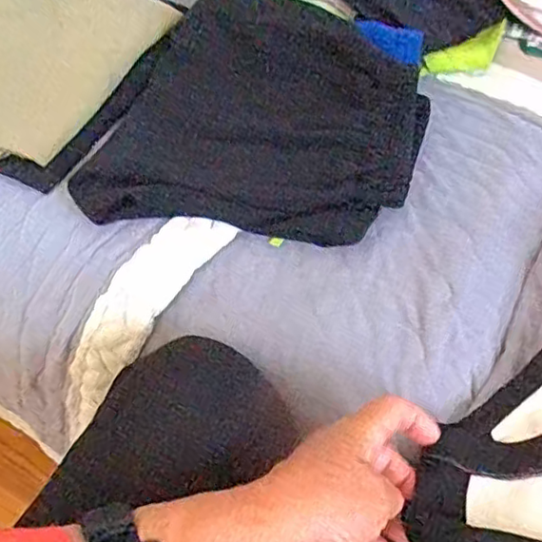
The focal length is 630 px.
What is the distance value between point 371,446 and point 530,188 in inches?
11.08

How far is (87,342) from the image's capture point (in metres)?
0.464

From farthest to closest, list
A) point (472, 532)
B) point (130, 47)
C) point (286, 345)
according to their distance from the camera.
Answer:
point (130, 47) → point (286, 345) → point (472, 532)

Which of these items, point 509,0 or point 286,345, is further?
point 509,0

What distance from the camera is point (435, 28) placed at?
598 millimetres

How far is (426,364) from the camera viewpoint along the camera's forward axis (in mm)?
418

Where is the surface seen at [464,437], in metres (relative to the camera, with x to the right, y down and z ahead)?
(0.119, 0.102, 0.386)

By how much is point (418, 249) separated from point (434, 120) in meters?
0.139

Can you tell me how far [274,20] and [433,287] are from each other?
0.251m

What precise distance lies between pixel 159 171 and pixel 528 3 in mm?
385

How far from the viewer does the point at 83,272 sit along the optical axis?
46.3cm

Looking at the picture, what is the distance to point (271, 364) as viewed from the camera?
42.3 centimetres

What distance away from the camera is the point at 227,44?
1.703ft

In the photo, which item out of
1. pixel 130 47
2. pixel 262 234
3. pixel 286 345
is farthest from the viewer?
pixel 130 47

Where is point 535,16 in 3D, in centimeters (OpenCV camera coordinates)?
(24.8, -23.8, 59.5)

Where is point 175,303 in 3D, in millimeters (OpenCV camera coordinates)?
(-68, 23, 448)

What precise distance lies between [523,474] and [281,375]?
0.159 m

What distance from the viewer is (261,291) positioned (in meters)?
0.445

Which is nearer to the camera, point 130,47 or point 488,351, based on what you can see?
point 488,351

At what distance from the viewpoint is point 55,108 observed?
52.8 cm

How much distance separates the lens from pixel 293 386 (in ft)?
1.377

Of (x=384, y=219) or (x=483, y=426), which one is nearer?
(x=483, y=426)

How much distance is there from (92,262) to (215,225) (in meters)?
0.093
